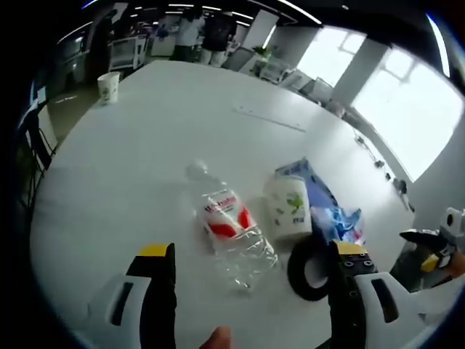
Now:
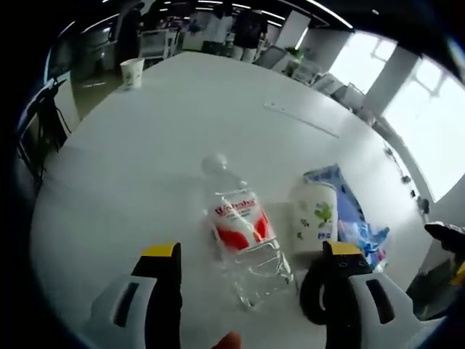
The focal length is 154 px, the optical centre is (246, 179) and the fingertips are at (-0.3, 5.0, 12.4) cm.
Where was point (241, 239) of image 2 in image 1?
[229, 229]
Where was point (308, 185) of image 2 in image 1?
[279, 179]
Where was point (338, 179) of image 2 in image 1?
[307, 171]
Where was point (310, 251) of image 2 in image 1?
[288, 234]
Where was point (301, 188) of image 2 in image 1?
[272, 182]
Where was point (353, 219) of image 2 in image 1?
[325, 204]
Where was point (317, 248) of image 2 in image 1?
[294, 231]
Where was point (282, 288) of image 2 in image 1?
[270, 269]
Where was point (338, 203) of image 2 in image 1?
[309, 191]
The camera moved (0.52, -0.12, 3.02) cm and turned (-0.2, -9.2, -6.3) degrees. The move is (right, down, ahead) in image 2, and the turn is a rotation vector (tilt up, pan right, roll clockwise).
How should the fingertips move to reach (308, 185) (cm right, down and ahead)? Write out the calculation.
Match in image 1: (279, 179)
Lens distortion: small
With the camera's turn undone = (279, 179) rotated by (0.2, 9.2, 6.3) degrees = (306, 184)
Parallax in x = 306 - 308 = -2 px, too small to triangulate
Depth by eye ≈ 18.0 cm
Right of the camera ≈ 7.6 cm
Down from the camera ≈ 0.8 cm
From the fingertips = (right, down, depth) - fingertips = (7.6, 0.8, 18.0) - (-0.3, 5.0, 12.4) = (7.9, -4.2, 5.6) cm
Between the fingers? no
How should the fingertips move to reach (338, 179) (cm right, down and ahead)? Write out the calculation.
Match in image 1: (307, 171)
Lens distortion: too large to triangulate
Depth by eye ≈ 27.8 cm
Right of the camera ≈ 18.8 cm
Down from the camera ≈ 0.2 cm
From the fingertips = (right, down, depth) - fingertips = (18.8, 0.2, 27.8) - (-0.3, 5.0, 12.4) = (19.1, -4.8, 15.4) cm
Between the fingers? no
